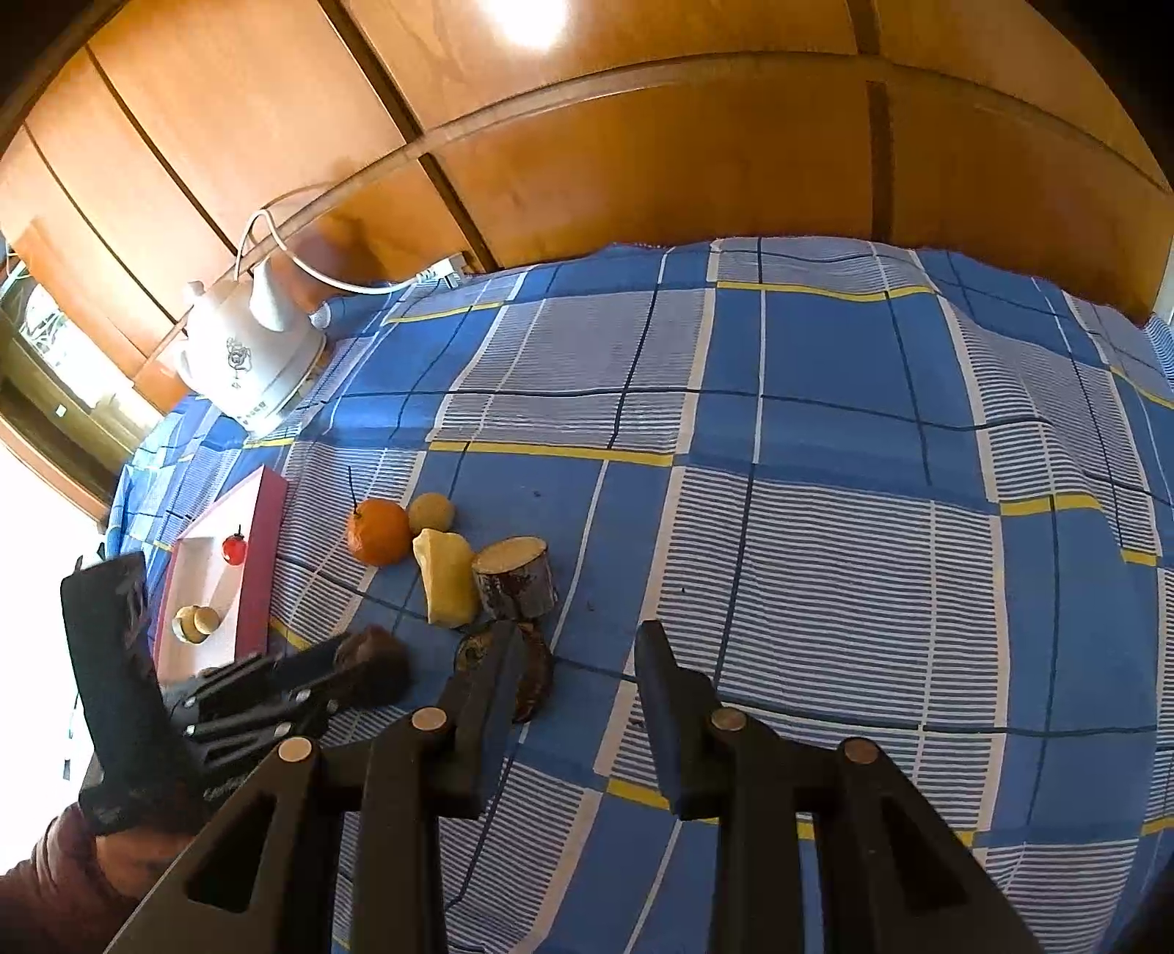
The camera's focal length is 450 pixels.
In this photo, of the orange and the blue checked cloth, the one closer to the camera is the blue checked cloth.
Of the two, the cut stub near (511,571) and the small yellow fruit near (430,511), the farther is the small yellow fruit.
The distance from the small yellow fruit near (430,511) to the blue checked cloth near (878,481) is 9 inches.
Taking depth into account, the cut stub near (511,571) and the orange near (376,525) are 4 inches apart.
